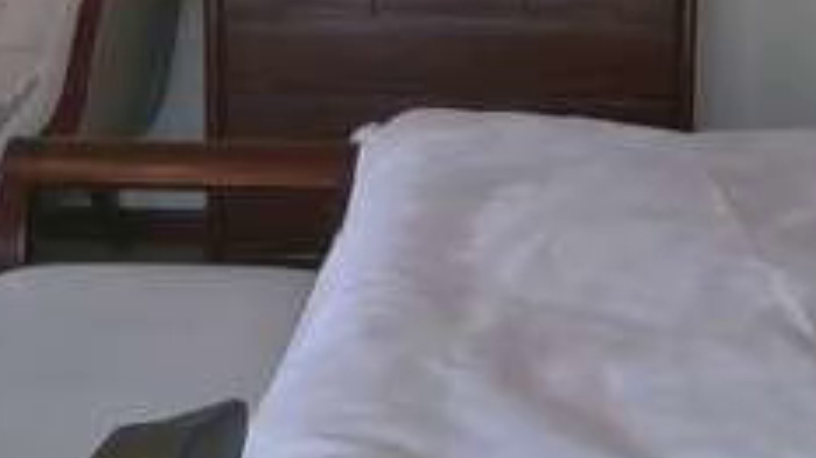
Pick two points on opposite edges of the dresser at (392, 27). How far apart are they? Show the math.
Physical size ≈ 113.7 cm
Opposite edges: (208, 27), (695, 27)
Size in the image = 695 − 208 = 487 px
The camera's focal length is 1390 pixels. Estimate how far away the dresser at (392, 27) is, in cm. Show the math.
Distance = focal length × physical size / size in the image = 1390 × 113.7 / 487 = 324.5 cm
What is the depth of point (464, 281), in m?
1.002
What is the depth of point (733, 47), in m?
3.716
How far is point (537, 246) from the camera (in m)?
1.075
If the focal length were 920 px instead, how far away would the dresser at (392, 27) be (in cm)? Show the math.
Distance = focal length × physical size / size in the image = 920 × 113.7 / 487 = 214.8 cm
